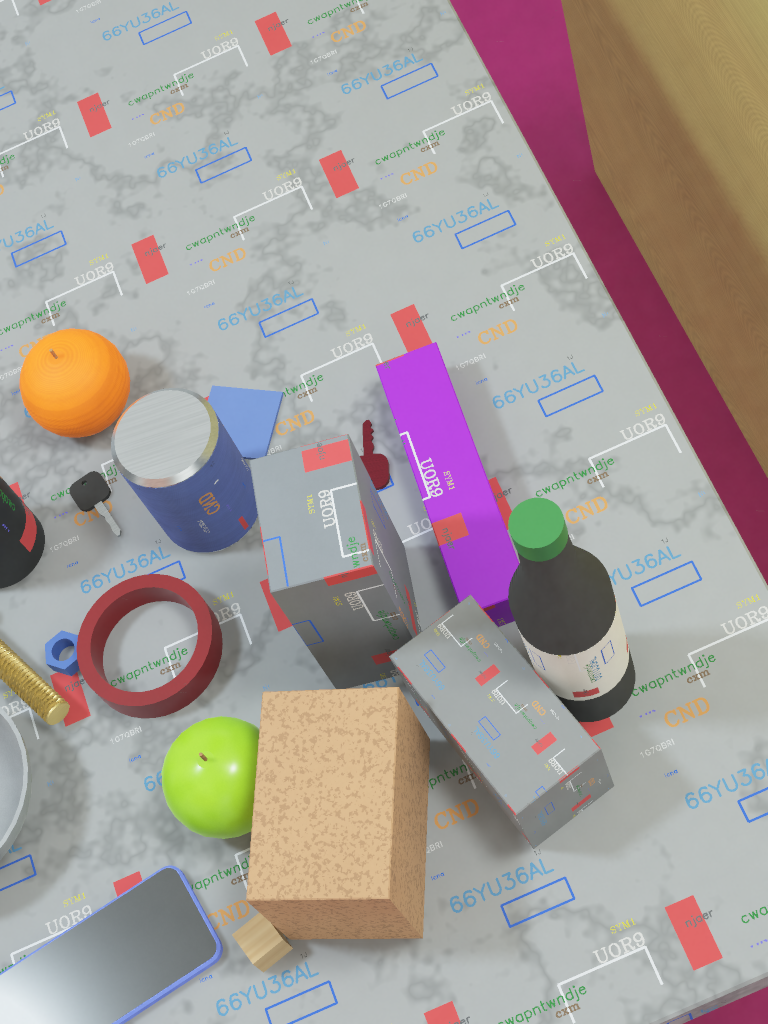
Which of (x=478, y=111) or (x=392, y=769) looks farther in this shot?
(x=478, y=111)

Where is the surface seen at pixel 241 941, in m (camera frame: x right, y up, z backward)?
(-0.088, -0.264, -1.133)

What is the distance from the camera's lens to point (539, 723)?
110.0 cm

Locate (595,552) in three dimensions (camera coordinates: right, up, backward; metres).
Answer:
(0.140, -0.027, -1.221)

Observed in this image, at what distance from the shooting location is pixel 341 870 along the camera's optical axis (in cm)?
106.1

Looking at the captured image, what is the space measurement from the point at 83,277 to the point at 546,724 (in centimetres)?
55.1

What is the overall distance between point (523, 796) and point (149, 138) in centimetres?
65.8

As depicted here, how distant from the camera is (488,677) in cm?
112.0

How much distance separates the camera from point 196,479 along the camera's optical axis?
1197 millimetres

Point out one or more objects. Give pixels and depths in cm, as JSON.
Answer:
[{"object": "tile", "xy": [247, 417], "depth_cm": 132.5}, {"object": "bottle", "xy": [568, 615], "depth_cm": 103.6}]

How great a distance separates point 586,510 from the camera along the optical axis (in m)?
1.236

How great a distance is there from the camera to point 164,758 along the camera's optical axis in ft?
4.016

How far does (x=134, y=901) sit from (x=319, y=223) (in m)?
0.525

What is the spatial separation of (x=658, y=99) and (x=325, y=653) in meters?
0.797

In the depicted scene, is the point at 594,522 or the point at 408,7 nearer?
the point at 594,522

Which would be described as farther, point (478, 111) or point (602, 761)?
point (478, 111)

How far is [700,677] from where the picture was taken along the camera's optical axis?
116.7 cm

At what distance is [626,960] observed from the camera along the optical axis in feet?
3.608
